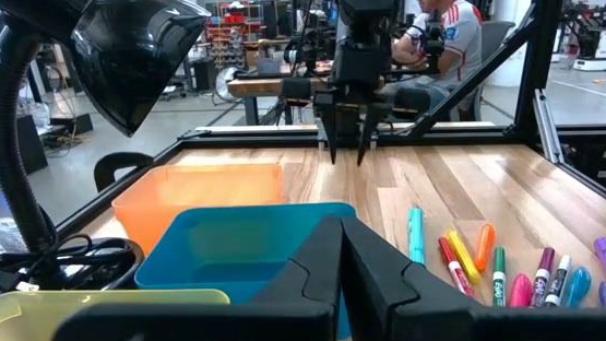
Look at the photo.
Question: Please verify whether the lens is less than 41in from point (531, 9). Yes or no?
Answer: Yes

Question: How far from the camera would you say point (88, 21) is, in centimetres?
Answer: That's 26.3cm.

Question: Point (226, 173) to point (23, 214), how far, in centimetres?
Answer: About 24.3cm.

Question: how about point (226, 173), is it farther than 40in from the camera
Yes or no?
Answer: No

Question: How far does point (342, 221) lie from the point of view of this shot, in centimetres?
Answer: About 10.0cm.

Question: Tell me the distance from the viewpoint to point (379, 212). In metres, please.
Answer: Around 0.495m.

